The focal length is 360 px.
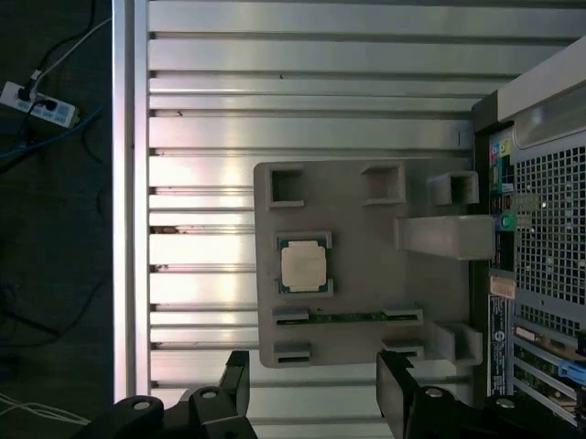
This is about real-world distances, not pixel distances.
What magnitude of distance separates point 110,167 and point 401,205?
1071mm

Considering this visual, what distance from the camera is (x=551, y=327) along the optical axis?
0.961 ft

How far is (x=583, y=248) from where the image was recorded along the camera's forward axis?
0.251 meters

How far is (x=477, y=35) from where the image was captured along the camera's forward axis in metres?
0.373

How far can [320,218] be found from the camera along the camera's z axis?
365 mm

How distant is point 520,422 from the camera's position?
9.8cm

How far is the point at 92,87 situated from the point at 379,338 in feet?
4.017

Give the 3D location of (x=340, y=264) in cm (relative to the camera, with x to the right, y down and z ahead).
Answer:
(4.9, 4.0, 36.6)

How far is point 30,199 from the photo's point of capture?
45.57 inches

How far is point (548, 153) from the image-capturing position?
27.9cm

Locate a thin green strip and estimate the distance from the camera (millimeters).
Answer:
(348, 317), 361 millimeters

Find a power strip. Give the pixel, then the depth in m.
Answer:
(37, 101), 1.101 m

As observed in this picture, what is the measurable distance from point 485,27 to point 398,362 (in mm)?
383

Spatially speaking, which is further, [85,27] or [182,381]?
[85,27]

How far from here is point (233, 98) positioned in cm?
37.0

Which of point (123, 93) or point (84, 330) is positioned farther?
point (84, 330)

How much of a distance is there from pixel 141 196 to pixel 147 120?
3.07 inches

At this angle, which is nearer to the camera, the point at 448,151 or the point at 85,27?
the point at 448,151

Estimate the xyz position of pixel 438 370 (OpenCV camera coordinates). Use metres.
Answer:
(0.153, 0.153, 0.377)
